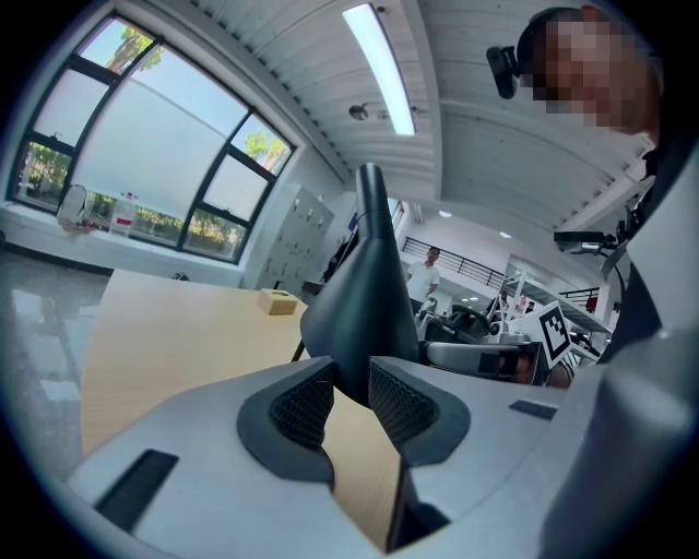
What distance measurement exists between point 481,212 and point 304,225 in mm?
2663

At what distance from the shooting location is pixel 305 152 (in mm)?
2213

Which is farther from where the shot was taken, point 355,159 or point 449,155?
point 355,159

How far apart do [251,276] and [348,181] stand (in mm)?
2631

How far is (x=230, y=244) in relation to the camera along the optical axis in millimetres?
2207

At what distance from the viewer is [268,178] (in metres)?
2.194

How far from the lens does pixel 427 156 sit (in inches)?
70.35

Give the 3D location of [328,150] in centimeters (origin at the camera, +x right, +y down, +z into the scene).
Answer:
(-38.3, -220.0, 240.0)

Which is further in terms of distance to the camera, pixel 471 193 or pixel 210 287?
pixel 471 193

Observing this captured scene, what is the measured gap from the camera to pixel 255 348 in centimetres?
44.2

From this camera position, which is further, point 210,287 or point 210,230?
point 210,230

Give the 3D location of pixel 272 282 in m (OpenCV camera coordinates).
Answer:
(-1.106, 0.048, 2.219)

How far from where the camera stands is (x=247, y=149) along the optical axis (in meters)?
1.741

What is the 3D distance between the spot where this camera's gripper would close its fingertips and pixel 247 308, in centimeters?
71.1

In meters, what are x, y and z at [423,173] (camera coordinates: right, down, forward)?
(1.101, -1.613, 2.155)

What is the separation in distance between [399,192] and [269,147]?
87.42 inches

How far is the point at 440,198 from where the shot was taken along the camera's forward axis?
90.76 inches

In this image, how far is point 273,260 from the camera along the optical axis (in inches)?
82.94

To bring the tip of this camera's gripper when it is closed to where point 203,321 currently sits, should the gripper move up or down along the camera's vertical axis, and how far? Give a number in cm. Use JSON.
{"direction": "down", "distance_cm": 8.1}

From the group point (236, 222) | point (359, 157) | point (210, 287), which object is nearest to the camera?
point (210, 287)

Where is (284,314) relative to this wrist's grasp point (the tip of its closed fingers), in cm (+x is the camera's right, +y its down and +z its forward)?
(-33.4, 12.5, 66.6)

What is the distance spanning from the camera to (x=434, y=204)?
2.364 m

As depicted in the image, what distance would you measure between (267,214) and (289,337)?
7.419 feet

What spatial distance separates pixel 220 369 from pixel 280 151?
301.2 centimetres

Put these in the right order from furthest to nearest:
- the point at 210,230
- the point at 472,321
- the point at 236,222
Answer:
the point at 236,222, the point at 210,230, the point at 472,321

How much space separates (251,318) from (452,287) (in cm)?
644.2

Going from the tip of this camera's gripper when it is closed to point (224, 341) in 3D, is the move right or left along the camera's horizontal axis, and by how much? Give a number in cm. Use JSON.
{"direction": "left", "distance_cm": 37.2}
